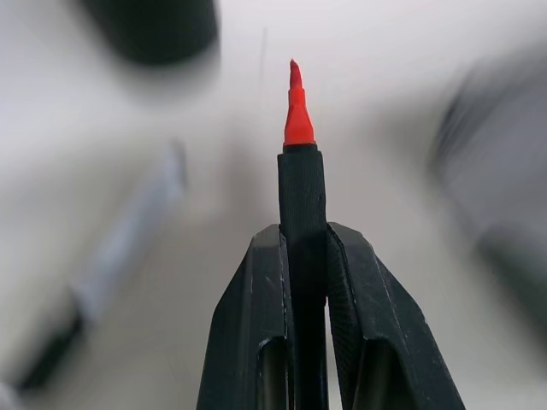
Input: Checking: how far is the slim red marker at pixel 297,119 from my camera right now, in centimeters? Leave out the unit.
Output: 10.0
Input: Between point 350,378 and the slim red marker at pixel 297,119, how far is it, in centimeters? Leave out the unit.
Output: 7.0
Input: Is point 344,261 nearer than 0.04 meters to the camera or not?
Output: no
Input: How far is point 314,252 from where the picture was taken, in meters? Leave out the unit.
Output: 0.089
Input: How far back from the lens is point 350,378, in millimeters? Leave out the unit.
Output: 63
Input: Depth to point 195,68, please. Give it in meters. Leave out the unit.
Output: 0.180
